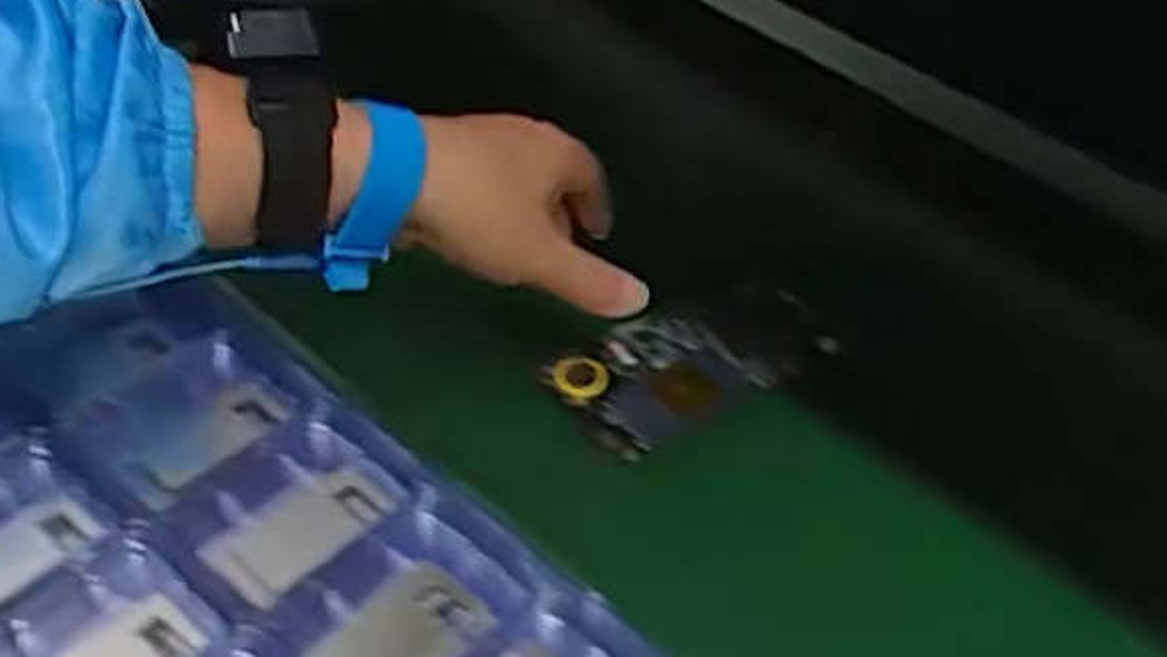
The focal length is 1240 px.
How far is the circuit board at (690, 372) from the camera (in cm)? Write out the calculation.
Edges: (577, 416), (800, 301)
Physical size ~ 10.9 cm
Size in pixels = sqrt((800 - 577)**2 + (416 - 301)**2) = 251 px
Distance from the camera = focal length * physical size / size in pixels = 1240 * 10.9 / 251 = 53.8 cm
